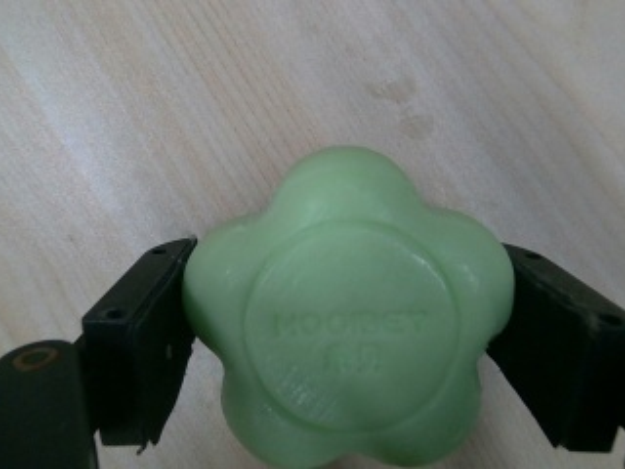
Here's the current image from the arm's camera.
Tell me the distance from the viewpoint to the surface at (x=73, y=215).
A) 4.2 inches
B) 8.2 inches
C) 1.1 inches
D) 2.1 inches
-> A) 4.2 inches
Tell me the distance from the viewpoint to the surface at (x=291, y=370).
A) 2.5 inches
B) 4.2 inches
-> A) 2.5 inches
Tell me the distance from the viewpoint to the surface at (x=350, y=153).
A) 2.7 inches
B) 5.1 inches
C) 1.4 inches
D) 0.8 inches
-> A) 2.7 inches
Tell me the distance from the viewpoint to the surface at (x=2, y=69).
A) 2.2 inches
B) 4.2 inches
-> B) 4.2 inches
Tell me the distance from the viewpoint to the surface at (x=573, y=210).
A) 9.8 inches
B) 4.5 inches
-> B) 4.5 inches
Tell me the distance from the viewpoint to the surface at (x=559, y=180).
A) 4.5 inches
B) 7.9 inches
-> A) 4.5 inches
